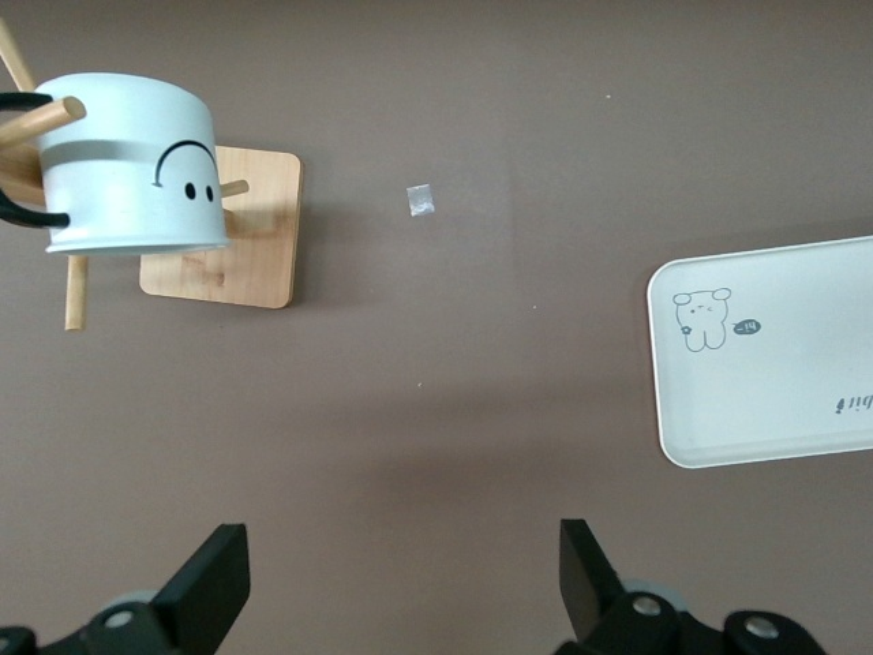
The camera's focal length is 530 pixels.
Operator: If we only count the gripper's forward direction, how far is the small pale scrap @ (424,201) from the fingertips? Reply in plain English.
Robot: The axial distance from the jaws to the small pale scrap @ (424,201) is 39.9 cm.
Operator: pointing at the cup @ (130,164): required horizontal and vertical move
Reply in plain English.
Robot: To aim the arm at the cup @ (130,164), jog it 14.8 cm left and 13.9 cm up.
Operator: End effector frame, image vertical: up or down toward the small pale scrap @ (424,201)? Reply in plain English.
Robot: From the wrist cam's viewpoint, getting the tool on the small pale scrap @ (424,201) means going up.
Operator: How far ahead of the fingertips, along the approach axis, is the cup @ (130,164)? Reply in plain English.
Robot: Projected onto the approach axis, the distance from the fingertips to the cup @ (130,164) comes to 11.5 cm.
